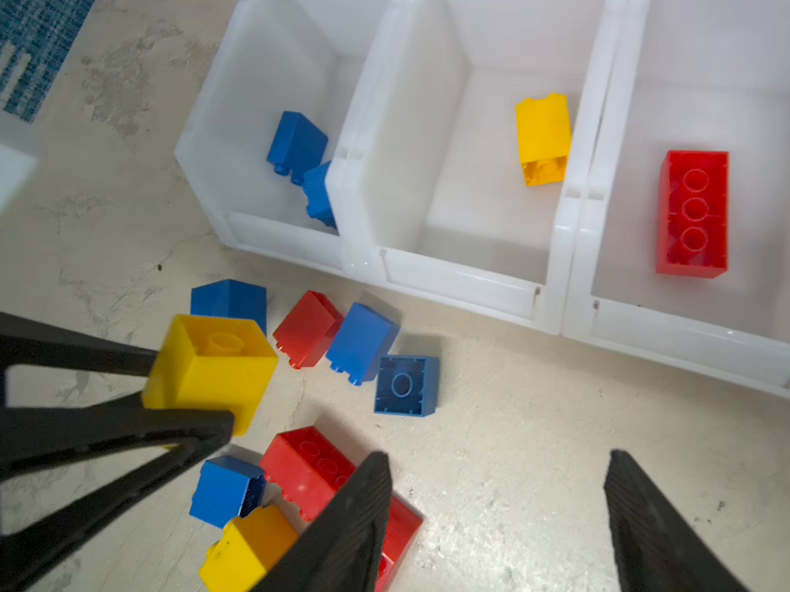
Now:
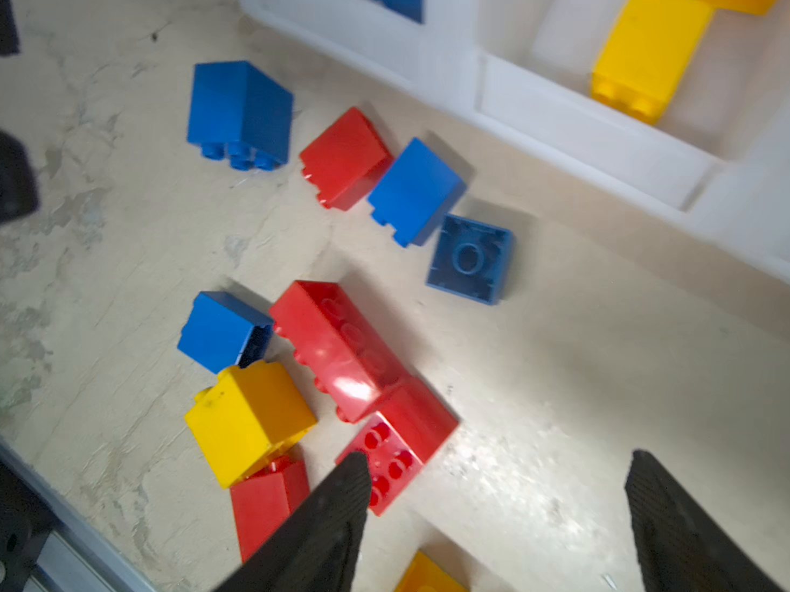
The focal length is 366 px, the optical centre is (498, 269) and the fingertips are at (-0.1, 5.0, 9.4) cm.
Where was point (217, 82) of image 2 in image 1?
[208, 297]
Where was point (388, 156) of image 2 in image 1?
[338, 318]
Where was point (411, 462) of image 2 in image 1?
[386, 564]
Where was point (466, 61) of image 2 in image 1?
[372, 255]
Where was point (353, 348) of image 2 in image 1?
[327, 477]
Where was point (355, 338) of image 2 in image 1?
[329, 468]
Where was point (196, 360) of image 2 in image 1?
[205, 521]
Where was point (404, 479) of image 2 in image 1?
[385, 582]
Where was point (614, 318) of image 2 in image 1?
[521, 402]
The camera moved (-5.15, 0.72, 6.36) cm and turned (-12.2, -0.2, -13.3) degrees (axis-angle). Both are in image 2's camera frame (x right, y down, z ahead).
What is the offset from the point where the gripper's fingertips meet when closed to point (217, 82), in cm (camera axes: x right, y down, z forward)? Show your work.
Match in image 1: (208, 297)
Lens distortion: small, but non-square pixels can throw off triangulation
Depth ≈ 18.3 cm
Right of the camera ≈ -14.1 cm
Down from the camera ≈ -8.8 cm
Offset = (right, down, depth) − fingertips = (-14.1, -8.8, 18.3) − (-0.1, 5.0, 9.4) = (-14.0, -13.8, 8.9) cm
If I closed now, would that point be between the fingertips? no
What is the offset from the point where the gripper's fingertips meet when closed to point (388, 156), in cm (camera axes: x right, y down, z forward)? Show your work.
Match in image 1: (338, 318)
Lens distortion: small
Without the rotation = (338, 318) rotated by (12.2, 0.2, 13.3) degrees = (341, 202)
Parallax in x = 341 − 388 = -47 px
Pixels from centre = 341 − 498 = -157 px
Depth = (focal length × move right − pixels from centre × move ahead) / parallax = (366 × (-5.15) − (-157) × 6.36) / (-47) = (-1884.9 − (-998.52)) / (-47) = -886.38 / (-47) = 18.9 cm
Right of the camera ≈ -5.7 cm
Down from the camera ≈ -5.5 cm
Offset = (right, down, depth) − fingertips = (-5.7, -5.5, 18.9) − (-0.1, 5.0, 9.4) = (-5.6, -10.5, 9.5) cm
If I closed now, would that point be between the fingertips? no
